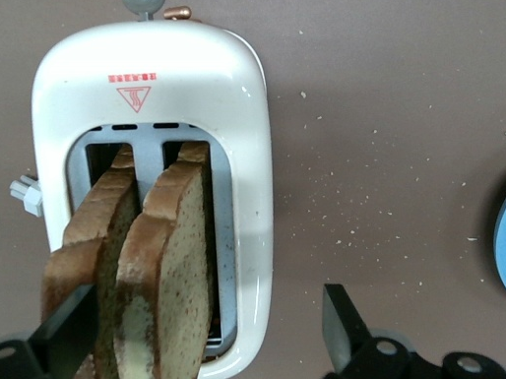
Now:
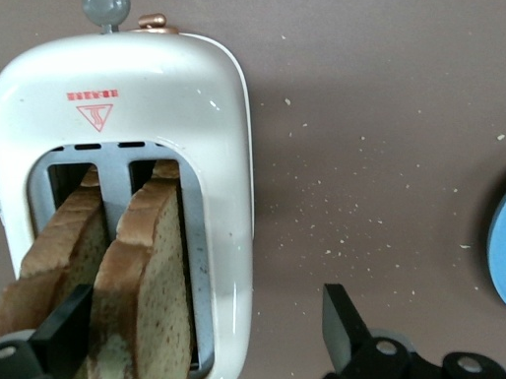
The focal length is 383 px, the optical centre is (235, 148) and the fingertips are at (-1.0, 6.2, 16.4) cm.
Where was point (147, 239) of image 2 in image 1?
[171, 213]
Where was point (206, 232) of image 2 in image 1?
[233, 211]
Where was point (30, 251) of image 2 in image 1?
[70, 223]
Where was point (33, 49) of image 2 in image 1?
[77, 34]
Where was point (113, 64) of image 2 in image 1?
[152, 49]
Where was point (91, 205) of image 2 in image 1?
[123, 184]
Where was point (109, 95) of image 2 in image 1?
[148, 78]
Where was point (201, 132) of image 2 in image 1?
[232, 115]
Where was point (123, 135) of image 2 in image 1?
[159, 116]
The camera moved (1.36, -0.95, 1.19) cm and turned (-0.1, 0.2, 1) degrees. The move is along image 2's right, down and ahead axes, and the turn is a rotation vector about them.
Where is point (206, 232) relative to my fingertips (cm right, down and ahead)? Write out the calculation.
Match in image 1: (233, 211)
Lens distortion: small
Corrected for the turn = (233, 211) rotated by (0.1, -0.2, -1) degrees = (233, 210)
Disparity in x = 233 - 206 = 27 px
Pixels from centre = 233 - 235 = -2 px
Depth = (focal length * move right - pixels from centre * move ahead) / disparity = (383 * 1.36 - (-2) * 1.19) / 27 = (520.88 - (-2.38)) / 27 = 523.26 / 27 = 19.4 cm
Right of the camera = (x - centre x) * depth / focal length = (206 - 235) * 19.4 / 383 = -1.5 cm
Down from the camera = (y - centre y) * depth / focal length = (232 - 148) * 19.4 / 383 = 4.3 cm
From the fingertips = (right, down, depth) - fingertips = (-1.5, 4.3, 19.4) - (-1.0, 6.2, 16.4) = (-0.5, -1.9, 3.0) cm
Would the fingertips close on that exact spot? no
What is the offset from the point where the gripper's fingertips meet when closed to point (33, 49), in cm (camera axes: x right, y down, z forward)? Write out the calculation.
Match in image 1: (77, 34)
Lens distortion: small
Corrected for the turn = (77, 34) rotated by (0.1, -0.2, -1) degrees = (73, 36)
Disparity in x = 73 - 33 = 40 px
Pixels from centre = 73 - 235 = -162 px
Depth = (focal length * move right - pixels from centre * move ahead) / disparity = (383 * 1.36 - (-162) * 1.19) / 40 = (520.88 - (-192.78)) / 40 = 713.66 / 40 = 17.8 cm
Right of the camera = (x - centre x) * depth / focal length = (33 - 235) * 17.8 / 383 = -9.4 cm
Down from the camera = (y - centre y) * depth / focal length = (49 - 148) * 17.8 / 383 = -4.6 cm
From the fingertips = (right, down, depth) - fingertips = (-9.4, -4.6, 17.8) - (-1.0, 6.2, 16.4) = (-8.4, -10.8, 1.4) cm
Would the fingertips close on that exact spot? no
